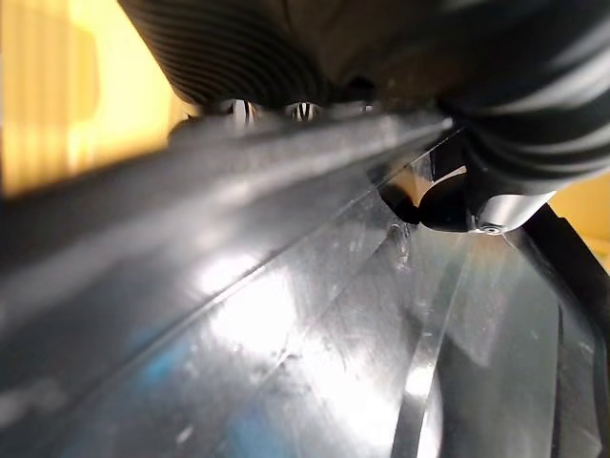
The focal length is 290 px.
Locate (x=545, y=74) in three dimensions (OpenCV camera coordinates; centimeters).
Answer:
(3.4, -2.4, 4.3)

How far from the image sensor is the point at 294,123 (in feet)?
0.197

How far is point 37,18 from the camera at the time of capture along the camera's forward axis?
0.239 ft

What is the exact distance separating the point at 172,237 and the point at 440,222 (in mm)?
85

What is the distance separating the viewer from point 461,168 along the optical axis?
0.110 metres

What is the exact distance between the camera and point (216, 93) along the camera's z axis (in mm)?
72

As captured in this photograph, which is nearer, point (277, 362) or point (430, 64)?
point (430, 64)

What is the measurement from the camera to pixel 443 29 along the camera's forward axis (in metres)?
0.039

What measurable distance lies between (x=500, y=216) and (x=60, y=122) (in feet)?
0.397

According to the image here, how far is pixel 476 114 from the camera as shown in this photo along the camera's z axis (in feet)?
0.158

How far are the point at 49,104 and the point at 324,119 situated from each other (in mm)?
72

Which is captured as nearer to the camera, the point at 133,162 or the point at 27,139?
the point at 133,162

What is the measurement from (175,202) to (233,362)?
35 mm

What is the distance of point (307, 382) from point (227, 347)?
0.026 metres

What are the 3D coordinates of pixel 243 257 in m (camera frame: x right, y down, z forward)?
(-0.015, 0.004, 0.061)

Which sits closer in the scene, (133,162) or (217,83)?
(133,162)

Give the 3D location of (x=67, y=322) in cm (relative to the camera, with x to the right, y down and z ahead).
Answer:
(-3.6, 1.2, 4.2)

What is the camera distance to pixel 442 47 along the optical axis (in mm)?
41

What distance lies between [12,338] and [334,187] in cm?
6.1

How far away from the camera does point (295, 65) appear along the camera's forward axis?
0.060 meters

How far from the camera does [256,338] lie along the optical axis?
6.5 centimetres
